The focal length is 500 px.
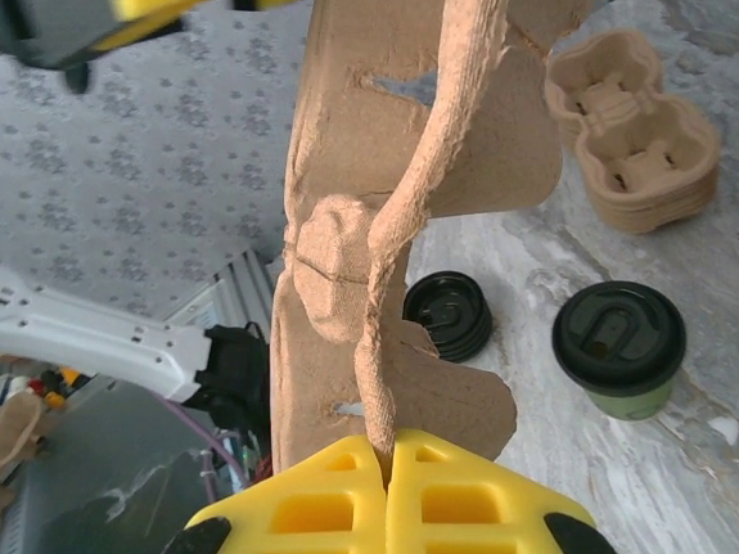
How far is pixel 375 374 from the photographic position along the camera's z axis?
88mm

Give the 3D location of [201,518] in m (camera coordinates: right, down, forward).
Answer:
(-0.022, 0.031, 0.065)

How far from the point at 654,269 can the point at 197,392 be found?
456 millimetres

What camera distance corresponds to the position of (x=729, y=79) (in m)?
0.557

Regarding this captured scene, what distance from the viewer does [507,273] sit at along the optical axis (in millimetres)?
561

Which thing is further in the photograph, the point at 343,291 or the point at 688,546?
the point at 688,546

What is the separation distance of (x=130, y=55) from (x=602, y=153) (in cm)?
54.2

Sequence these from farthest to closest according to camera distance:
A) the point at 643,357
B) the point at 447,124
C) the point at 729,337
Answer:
the point at 729,337
the point at 643,357
the point at 447,124

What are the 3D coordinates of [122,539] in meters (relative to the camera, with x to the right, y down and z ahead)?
(-0.300, 0.319, 0.615)

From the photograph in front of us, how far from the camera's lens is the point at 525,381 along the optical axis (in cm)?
48.4

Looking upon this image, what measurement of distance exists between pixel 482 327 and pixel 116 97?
51.5cm

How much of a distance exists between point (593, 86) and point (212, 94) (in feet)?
1.528

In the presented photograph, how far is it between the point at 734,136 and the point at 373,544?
2.046ft

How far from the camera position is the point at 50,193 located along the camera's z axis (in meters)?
0.652

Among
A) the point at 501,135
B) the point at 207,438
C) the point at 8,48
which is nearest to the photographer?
the point at 501,135

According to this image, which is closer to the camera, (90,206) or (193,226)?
(90,206)

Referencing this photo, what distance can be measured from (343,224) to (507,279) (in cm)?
47.6

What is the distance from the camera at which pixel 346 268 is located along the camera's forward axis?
0.351 feet

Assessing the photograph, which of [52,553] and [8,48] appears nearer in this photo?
[8,48]

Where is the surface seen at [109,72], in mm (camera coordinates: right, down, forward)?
(-309, -243, 595)

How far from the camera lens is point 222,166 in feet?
2.366

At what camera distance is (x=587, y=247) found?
52.9cm

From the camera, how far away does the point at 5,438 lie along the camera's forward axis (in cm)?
77.4
